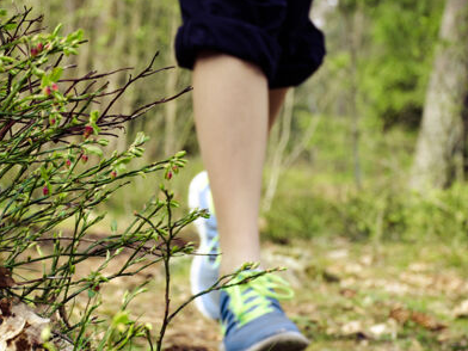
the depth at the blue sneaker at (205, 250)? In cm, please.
roughly 139.3 cm
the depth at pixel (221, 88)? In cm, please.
roughly 121.1 cm
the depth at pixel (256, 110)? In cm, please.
roughly 122.7 cm
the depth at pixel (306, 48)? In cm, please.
roughly 142.1 cm
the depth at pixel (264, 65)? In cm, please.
roughly 122.9 cm
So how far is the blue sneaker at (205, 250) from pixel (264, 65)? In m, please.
roughly 0.325 m
